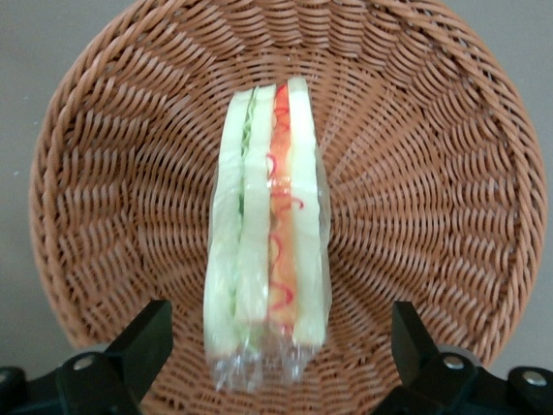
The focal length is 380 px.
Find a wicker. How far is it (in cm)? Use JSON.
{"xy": [436, 192], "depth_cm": 25.3}
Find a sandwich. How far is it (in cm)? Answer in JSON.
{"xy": [268, 240], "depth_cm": 15.9}
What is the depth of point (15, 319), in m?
0.28
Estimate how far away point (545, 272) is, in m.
0.28
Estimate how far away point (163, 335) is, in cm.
14.0
